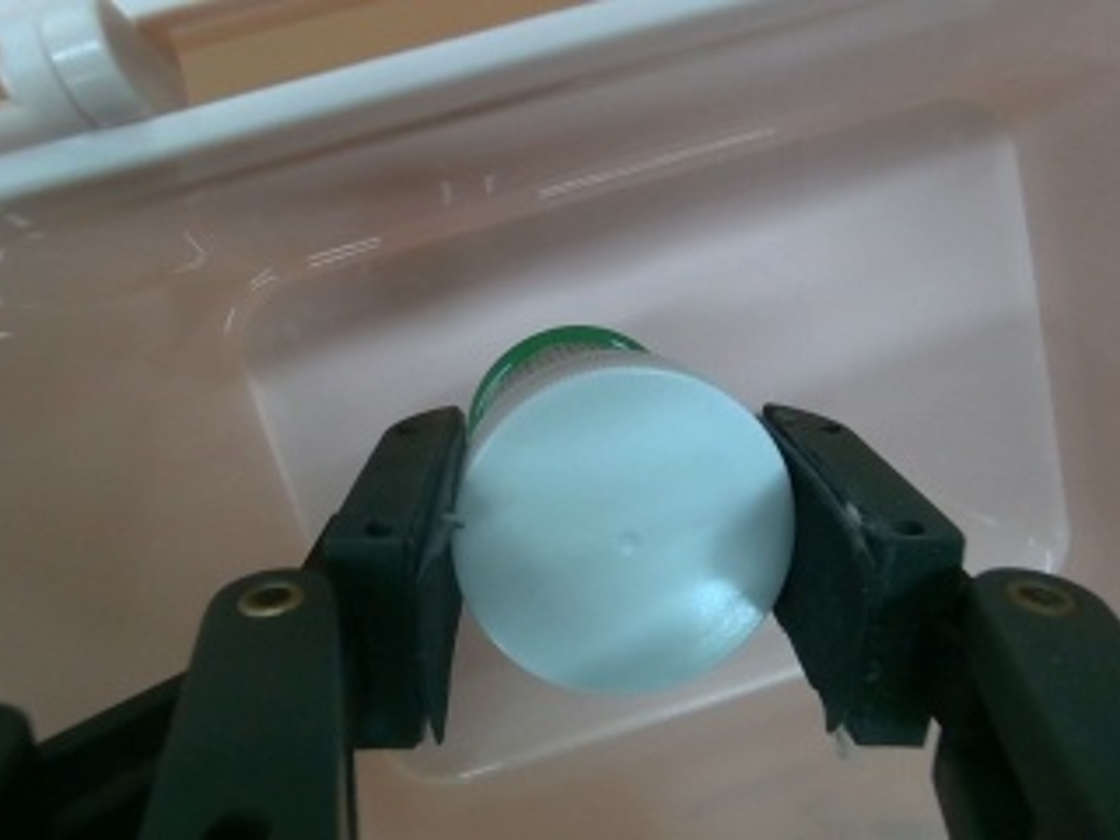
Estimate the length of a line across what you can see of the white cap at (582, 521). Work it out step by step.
Physical size ≈ 3.9 cm
Edges: (460, 521), (792, 521)
Apparent size = 792 − 460 = 332 px
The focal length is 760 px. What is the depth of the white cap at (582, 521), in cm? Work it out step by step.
Depth = focal length × physical size ÷ apparent size = 760 × 3.9 ÷ 332 = 8.9 cm
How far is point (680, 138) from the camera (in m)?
0.183
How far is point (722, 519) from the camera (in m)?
0.090
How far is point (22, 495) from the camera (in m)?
0.094
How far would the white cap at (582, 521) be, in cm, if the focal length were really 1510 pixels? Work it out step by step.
Depth = focal length × physical size ÷ apparent size = 1510 × 3.9 ÷ 332 = 17.7 cm
